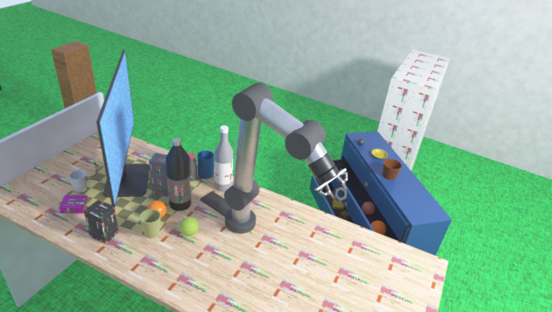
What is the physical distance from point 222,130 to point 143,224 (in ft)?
1.513

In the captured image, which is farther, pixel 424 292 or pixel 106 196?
pixel 106 196

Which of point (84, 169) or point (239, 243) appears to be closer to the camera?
point (239, 243)

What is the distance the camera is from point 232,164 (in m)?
1.749

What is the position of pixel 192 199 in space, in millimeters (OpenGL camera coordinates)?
(-348, -180, -1748)

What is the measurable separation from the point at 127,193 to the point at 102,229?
276 millimetres

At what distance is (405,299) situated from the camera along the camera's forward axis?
1428mm

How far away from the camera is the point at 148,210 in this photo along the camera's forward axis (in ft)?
5.073

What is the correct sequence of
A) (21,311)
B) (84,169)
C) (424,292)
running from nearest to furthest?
1. (424,292)
2. (84,169)
3. (21,311)

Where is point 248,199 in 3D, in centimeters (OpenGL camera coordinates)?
(-10.1, -15.8, -153.0)

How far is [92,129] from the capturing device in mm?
2064

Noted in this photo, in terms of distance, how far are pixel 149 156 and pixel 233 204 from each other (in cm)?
63.0

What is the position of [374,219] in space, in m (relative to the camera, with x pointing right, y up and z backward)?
(0.509, -0.328, -2.168)

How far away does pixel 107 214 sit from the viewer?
146.6 cm

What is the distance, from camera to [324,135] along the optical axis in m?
1.318

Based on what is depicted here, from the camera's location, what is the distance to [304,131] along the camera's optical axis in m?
1.263

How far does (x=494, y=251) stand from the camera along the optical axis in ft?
8.516

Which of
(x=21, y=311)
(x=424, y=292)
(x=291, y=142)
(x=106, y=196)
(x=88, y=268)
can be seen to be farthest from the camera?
(x=88, y=268)

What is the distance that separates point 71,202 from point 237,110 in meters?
0.809

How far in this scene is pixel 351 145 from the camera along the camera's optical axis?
7.568 ft

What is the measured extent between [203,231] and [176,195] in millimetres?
173

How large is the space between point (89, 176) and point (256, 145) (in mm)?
840
